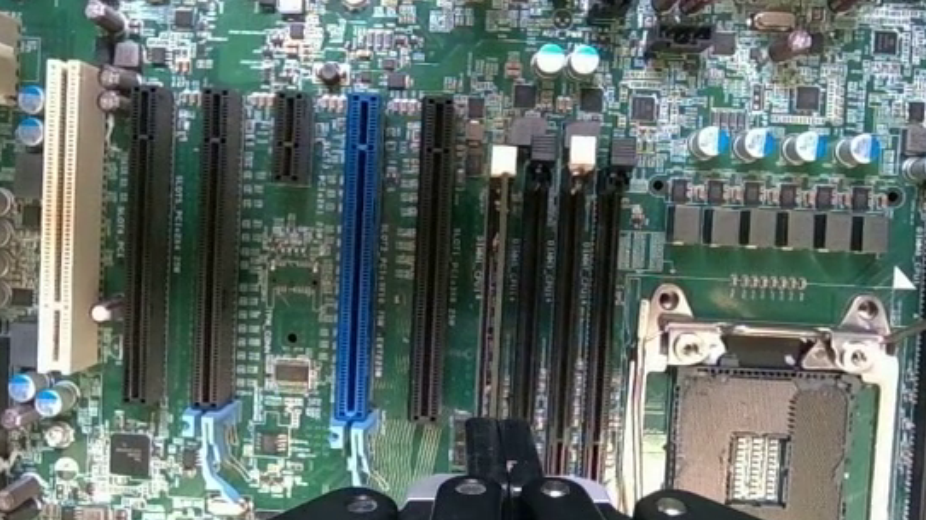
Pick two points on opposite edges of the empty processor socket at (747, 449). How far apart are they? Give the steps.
Physical size ≈ 5.0 cm
Opposite edges: (671, 440), (844, 461)
Size in the image = sqrt((844 - 671)^2 + (461 - 440)^2) = 174 px
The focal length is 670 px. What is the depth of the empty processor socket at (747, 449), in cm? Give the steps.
Depth = focal length * physical size / size in the image = 670 * 5.0 / 174 = 19.3 cm
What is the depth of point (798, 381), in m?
0.19
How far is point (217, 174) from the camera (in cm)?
18.5
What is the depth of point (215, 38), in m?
0.19
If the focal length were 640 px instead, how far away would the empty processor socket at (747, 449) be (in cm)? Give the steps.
Depth = focal length * physical size / size in the image = 640 * 5.0 / 174 = 18.4 cm
